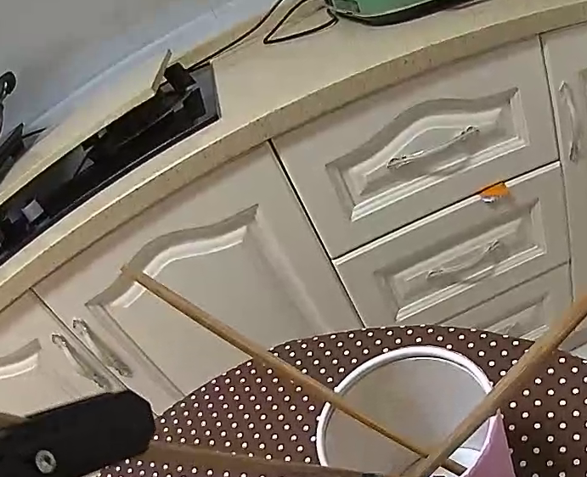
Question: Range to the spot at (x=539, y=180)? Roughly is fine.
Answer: 0.78 metres

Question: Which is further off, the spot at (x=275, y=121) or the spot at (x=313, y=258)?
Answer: the spot at (x=313, y=258)

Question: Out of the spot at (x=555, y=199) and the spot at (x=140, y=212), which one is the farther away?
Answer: the spot at (x=555, y=199)

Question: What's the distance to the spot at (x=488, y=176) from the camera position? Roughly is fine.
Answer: 0.76 metres

